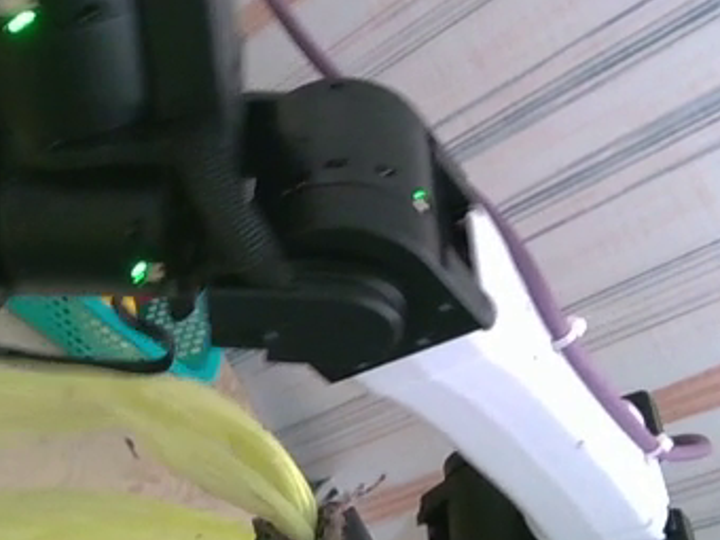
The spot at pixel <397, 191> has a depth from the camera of 9.2 in.
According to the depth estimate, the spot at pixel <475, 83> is 30.8 in from the camera.
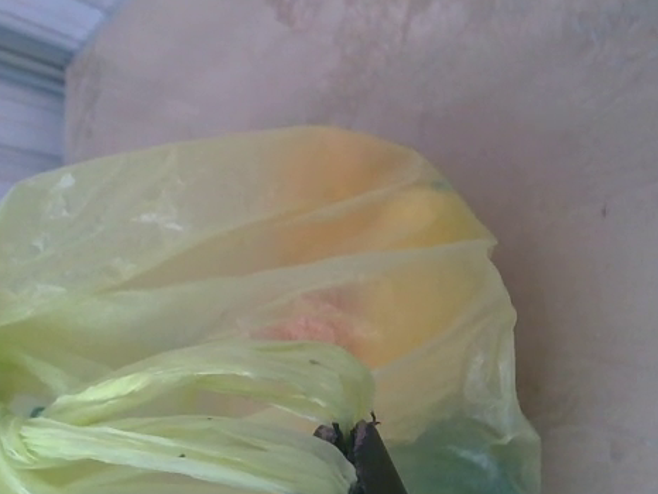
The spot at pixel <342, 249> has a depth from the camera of 8.8 in.
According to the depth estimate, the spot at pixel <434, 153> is 12.7 in from the camera.
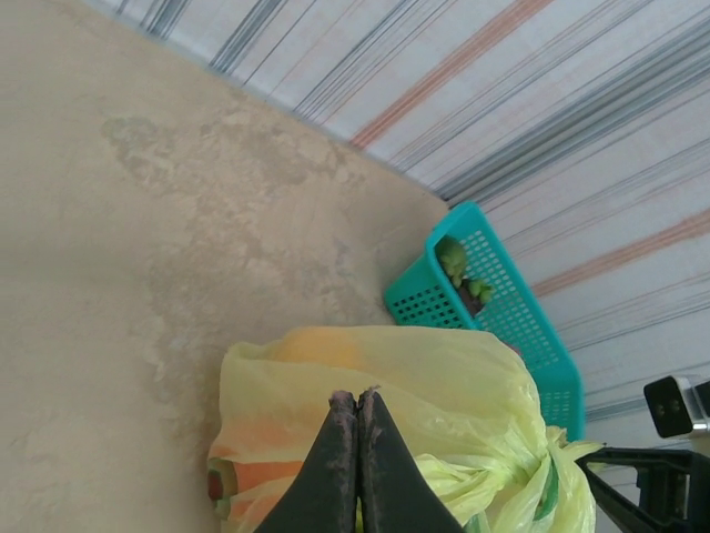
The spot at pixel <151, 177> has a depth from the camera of 15.0 in.
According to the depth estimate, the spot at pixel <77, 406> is 10.4 in from the camera.
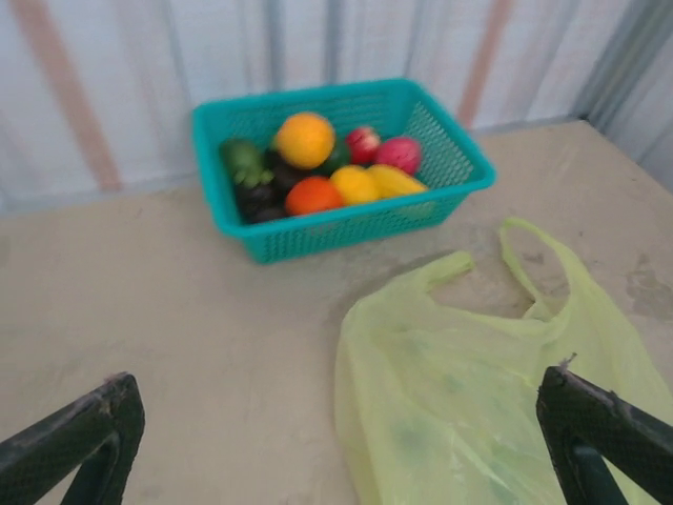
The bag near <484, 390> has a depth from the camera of 16.6 in.
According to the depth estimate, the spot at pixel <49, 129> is 21.2 in from the camera.
